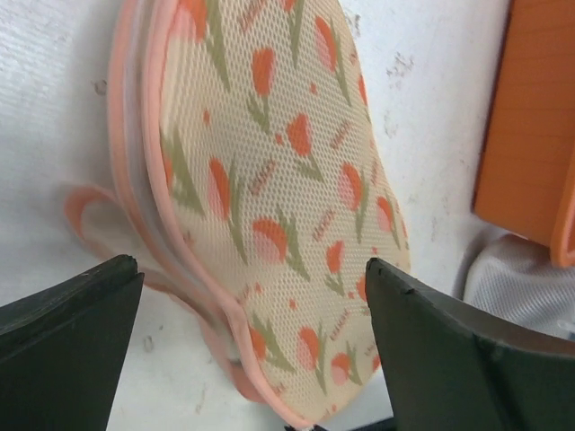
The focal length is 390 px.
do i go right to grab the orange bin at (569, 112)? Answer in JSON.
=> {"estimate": true}
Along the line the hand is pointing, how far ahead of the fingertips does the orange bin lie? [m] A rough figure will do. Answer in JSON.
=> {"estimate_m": 0.23}
